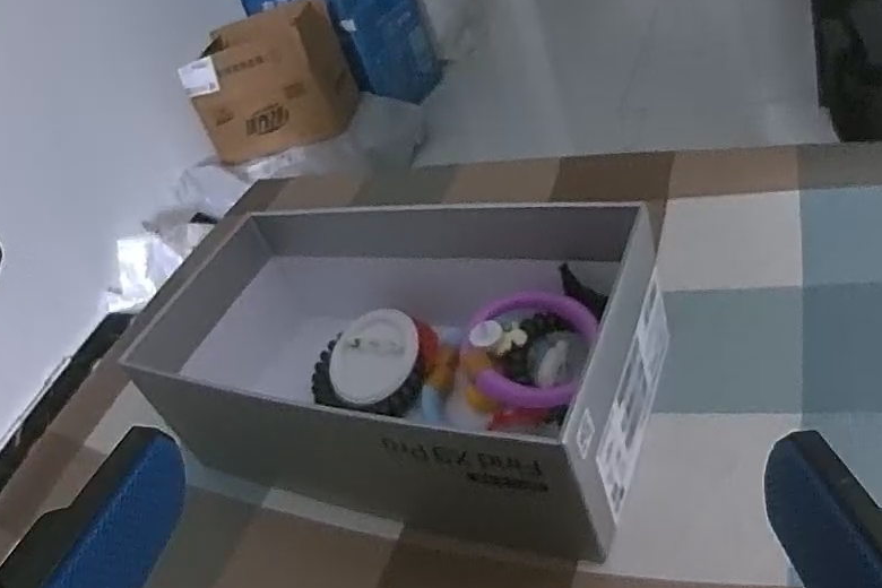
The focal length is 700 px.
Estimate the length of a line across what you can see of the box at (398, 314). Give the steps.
Actual span ≈ 11.4 cm
Opposite edges: (360, 510), (420, 206)
Apparent span = sqrt((420 - 360)^2 + (510 - 206)^2) = 310 px
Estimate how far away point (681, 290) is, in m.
0.273
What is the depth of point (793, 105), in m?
1.100
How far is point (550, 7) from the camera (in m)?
1.792
